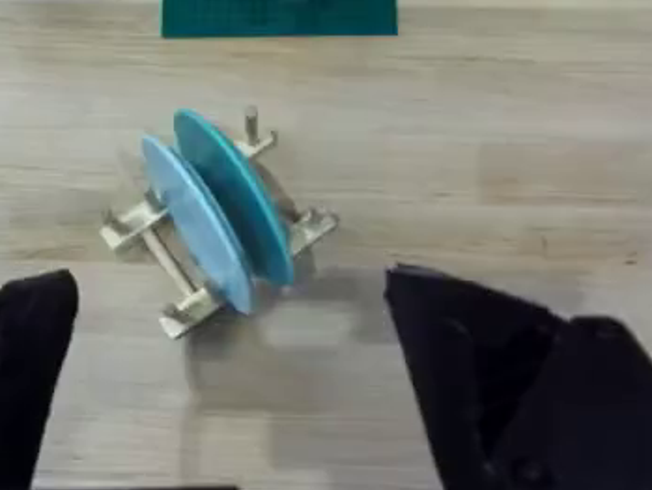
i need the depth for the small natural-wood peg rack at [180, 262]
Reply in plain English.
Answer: Maybe 43.7 cm.
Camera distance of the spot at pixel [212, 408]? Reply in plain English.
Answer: 42.3 cm or so.
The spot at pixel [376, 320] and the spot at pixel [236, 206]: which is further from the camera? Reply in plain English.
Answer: The farther one is the spot at pixel [376, 320].
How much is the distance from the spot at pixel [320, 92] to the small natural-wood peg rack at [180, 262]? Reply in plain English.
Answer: The distance is about 14.7 cm.
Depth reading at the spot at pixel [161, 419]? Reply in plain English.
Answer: Looks like 41.9 cm.
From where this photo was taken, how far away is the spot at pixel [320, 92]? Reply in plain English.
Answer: The camera is 46.0 cm from the spot at pixel [320, 92].
